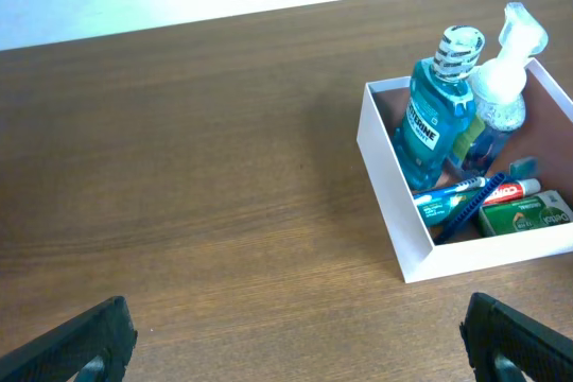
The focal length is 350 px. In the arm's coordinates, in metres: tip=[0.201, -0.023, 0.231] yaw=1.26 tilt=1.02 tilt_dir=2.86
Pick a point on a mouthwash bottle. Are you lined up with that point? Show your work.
Mouthwash bottle: pixel (440, 109)
Spot straight below the gripper: (310, 379)
Gap right in the picture ≈ 0.115 m
Gap up in the picture ≈ 0.198 m
Picture right, in the arm's axes = (cos(yaw), sin(yaw)) = (cos(1.26), sin(1.26)) = (0.306, 0.952)
Picture up, in the arm's axes = (-sin(yaw), cos(yaw)) = (-0.952, 0.306)
Move = gap right × picture right + gap up × picture up = 0.115 × (0.306, 0.952) + 0.198 × (-0.952, 0.306) = (-0.153, 0.170) m
Goal = tip + move = (0.201, -0.023) + (-0.153, 0.170) = (0.048, 0.147) m
Distance to move = √((-0.153)² + 0.170²) = 0.229 m
Lined up (within 0.02 m)? 0.229 ≥ 0.02, so no
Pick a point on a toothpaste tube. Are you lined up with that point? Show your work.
Toothpaste tube: pixel (438, 208)
Spot straight below the gripper: (310, 379)
Gap right in the picture ≈ 0.137 m
Gap up in the picture ≈ 0.162 m
Picture right, in the arm's axes = (cos(yaw), sin(yaw)) = (cos(1.26), sin(1.26)) = (0.306, 0.952)
Picture up, in the arm's axes = (-sin(yaw), cos(yaw)) = (-0.952, 0.306)
Move = gap right × picture right + gap up × picture up = 0.137 × (0.306, 0.952) + 0.162 × (-0.952, 0.306) = (-0.112, 0.180) m
Goal = tip + move = (0.201, -0.023) + (-0.112, 0.180) = (0.089, 0.157) m
Distance to move = √((-0.112)² + 0.180²) = 0.212 m
Lined up (within 0.02 m)? 0.212 ≥ 0.02, so no
